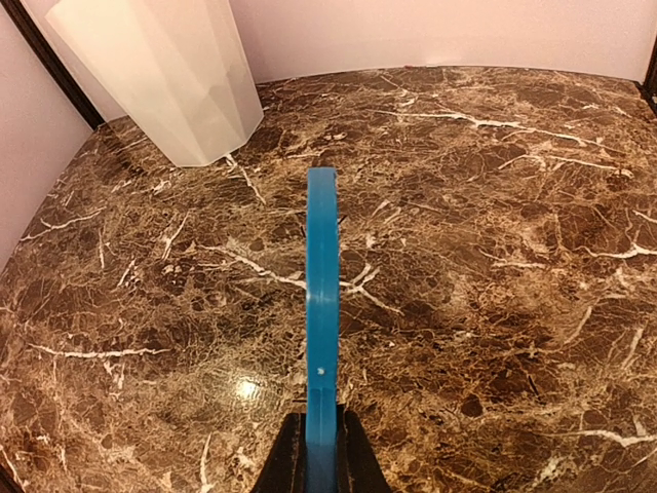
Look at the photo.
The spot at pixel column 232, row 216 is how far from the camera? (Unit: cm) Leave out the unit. 38.9
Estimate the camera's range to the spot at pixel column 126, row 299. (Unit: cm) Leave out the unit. 36.5
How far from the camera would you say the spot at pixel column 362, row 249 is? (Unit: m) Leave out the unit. 0.318
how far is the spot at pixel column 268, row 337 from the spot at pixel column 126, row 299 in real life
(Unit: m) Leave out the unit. 0.194
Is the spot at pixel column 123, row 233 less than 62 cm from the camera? Yes.
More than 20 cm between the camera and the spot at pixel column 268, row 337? Yes.
